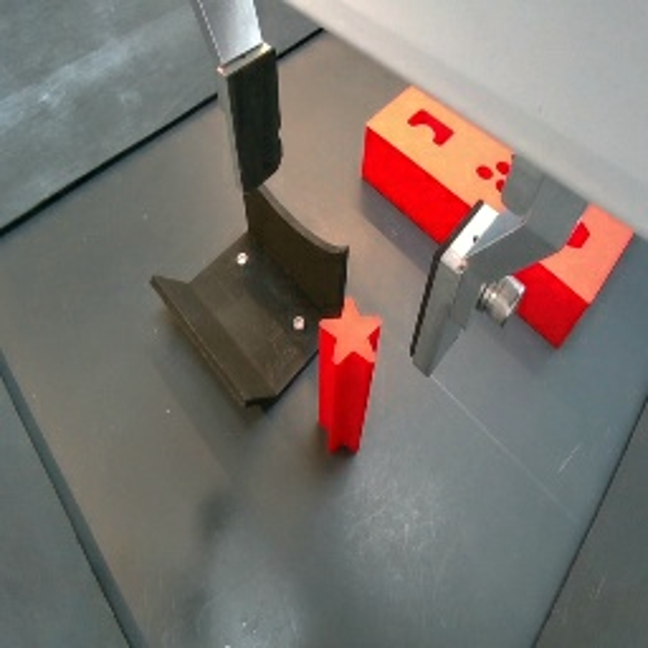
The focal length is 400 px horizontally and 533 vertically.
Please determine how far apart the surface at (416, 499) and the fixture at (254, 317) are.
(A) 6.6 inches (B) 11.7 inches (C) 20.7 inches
(A) 6.6 inches
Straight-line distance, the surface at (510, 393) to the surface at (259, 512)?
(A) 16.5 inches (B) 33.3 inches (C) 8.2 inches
(C) 8.2 inches
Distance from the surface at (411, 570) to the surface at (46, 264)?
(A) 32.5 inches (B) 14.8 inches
(B) 14.8 inches
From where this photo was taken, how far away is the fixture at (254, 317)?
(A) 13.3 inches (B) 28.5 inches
(A) 13.3 inches
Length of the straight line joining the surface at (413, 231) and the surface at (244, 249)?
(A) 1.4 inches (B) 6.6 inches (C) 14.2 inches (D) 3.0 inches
(B) 6.6 inches
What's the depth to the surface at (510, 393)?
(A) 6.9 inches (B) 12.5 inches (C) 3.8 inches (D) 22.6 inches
(B) 12.5 inches
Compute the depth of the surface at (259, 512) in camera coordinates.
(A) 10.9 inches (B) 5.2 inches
(A) 10.9 inches
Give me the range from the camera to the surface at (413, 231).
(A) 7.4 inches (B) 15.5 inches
(B) 15.5 inches
